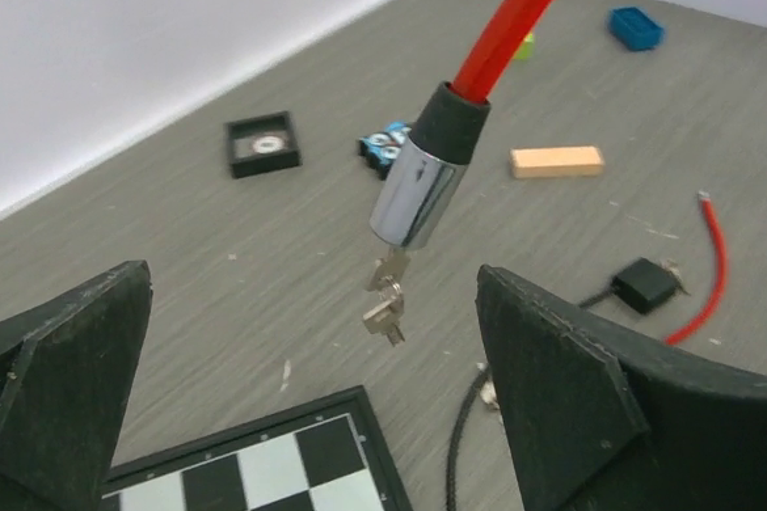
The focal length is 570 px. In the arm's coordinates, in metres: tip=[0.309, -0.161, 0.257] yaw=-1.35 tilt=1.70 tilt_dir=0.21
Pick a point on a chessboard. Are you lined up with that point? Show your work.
Chessboard: at (296, 467)
Spot straight below the gripper: below the image
Gap right in the image ≈ -0.041 m
Gap up in the image ≈ 0.045 m
Image right, in the arm's axes = (cos(yaw), sin(yaw)) = (cos(-1.35), sin(-1.35)) = (0.219, -0.976)
Image up, in the arm's axes = (-sin(yaw), cos(yaw)) = (0.976, 0.219)
Move = gap right × image right + gap up × image up = -0.041 × (0.219, -0.976) + 0.045 × (0.976, 0.219) = (0.035, 0.050) m
New position = tip + move = (0.309, -0.161) + (0.035, 0.050) = (0.344, -0.111) m
Length of the move = √(0.035² + 0.050²) = 0.061 m
Lined up (within 0.02 m)? 0.061 ≥ 0.02, so no
